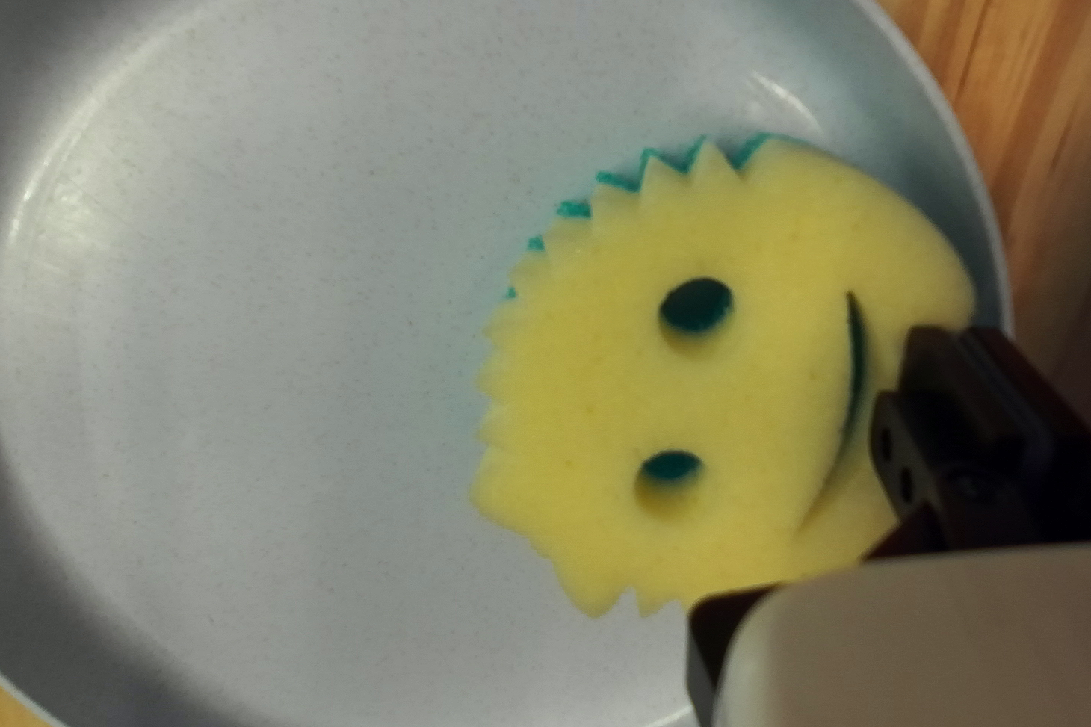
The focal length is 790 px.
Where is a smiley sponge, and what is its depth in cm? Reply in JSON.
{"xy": [675, 418], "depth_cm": 16.2}
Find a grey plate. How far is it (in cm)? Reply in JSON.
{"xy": [243, 180], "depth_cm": 16.7}
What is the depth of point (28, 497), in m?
0.19
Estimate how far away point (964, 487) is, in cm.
11.1
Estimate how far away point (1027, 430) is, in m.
0.12
